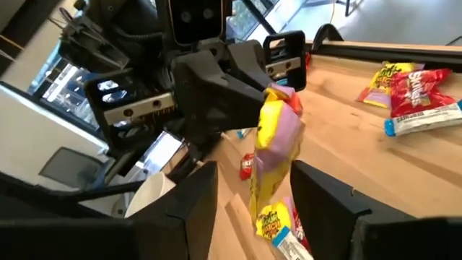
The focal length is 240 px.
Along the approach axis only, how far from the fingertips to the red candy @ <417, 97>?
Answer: 21.9 centimetres
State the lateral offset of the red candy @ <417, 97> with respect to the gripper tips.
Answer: right by 23.9 centimetres
